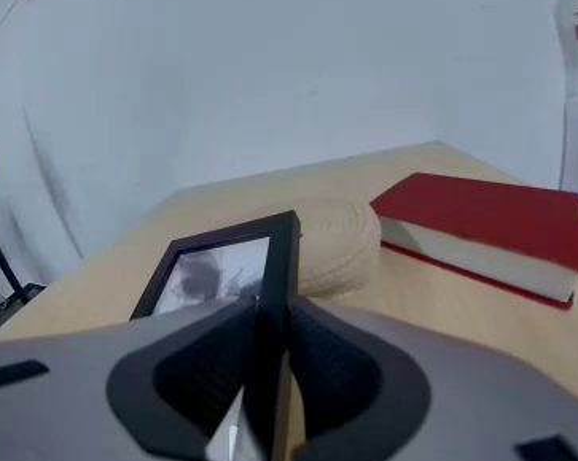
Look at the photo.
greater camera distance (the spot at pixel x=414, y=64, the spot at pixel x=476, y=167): the spot at pixel x=414, y=64
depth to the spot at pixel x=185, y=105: 77 centimetres
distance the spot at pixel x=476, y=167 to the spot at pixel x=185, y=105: 94 centimetres
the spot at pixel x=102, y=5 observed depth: 56 centimetres
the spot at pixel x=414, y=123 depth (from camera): 71 centimetres
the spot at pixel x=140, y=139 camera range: 86 centimetres
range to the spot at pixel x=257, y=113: 76 centimetres
